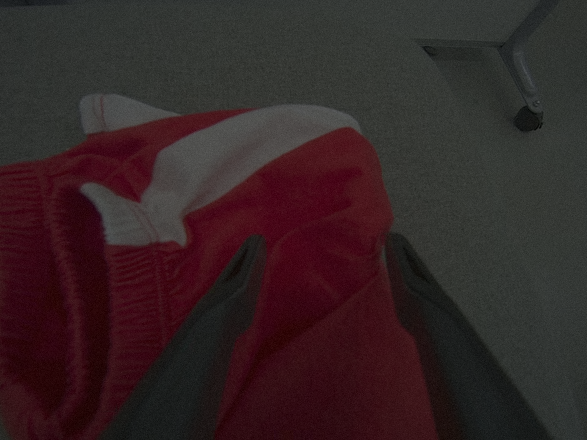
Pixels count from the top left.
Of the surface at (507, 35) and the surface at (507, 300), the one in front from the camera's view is the surface at (507, 300).
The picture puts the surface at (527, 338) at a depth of 16.7 cm.
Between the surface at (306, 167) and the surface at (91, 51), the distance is 13.1 cm.
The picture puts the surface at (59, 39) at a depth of 15.8 cm.
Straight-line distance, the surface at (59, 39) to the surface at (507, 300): 29.1 cm.
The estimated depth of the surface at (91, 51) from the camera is 15.9 cm.
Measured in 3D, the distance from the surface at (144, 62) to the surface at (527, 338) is 26.9 cm.
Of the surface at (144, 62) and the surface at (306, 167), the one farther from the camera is the surface at (144, 62).
